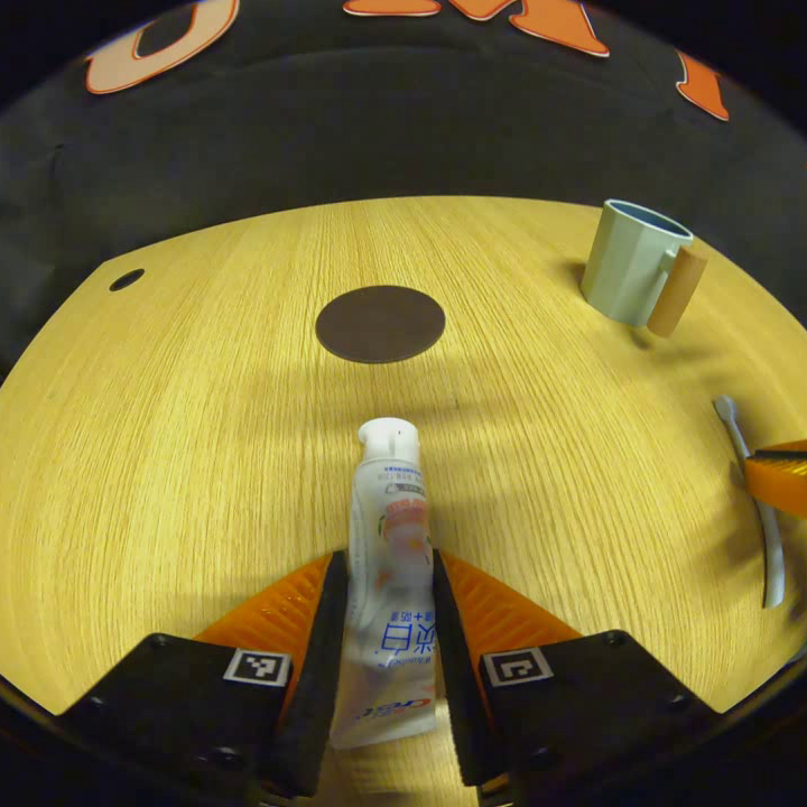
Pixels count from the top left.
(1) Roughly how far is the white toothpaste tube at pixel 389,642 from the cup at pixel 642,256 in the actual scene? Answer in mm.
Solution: 285
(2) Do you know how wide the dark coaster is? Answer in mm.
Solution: 88
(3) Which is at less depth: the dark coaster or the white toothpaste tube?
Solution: white toothpaste tube
